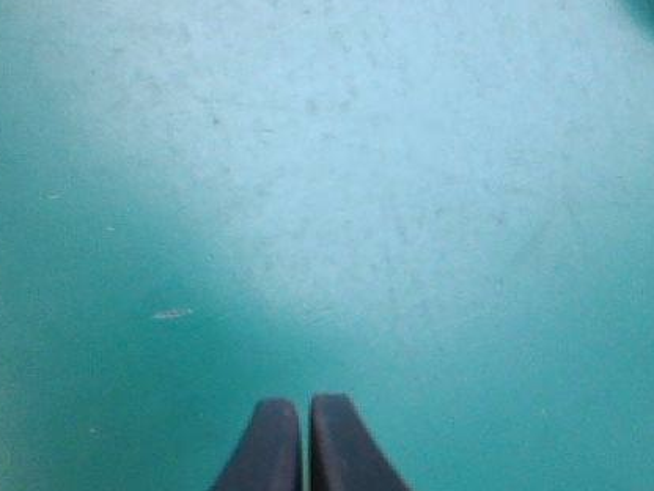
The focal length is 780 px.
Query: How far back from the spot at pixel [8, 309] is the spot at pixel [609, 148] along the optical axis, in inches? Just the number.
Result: 1.3
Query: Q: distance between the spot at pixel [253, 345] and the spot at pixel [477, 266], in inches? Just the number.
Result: 2.6
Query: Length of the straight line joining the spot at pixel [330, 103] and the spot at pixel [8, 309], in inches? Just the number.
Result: 3.8
